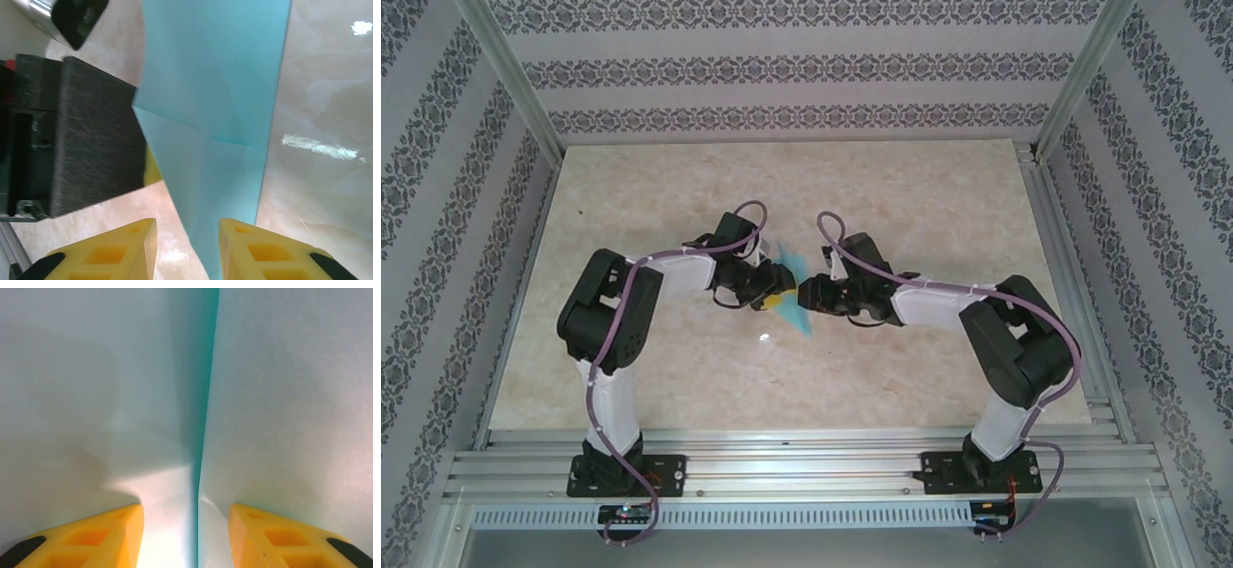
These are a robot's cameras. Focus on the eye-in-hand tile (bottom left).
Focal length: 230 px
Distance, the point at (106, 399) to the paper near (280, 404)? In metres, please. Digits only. 0.051
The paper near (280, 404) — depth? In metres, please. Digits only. 0.069
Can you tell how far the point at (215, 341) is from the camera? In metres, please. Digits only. 0.077
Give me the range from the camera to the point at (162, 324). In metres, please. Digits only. 0.065
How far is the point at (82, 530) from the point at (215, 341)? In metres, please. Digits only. 0.074
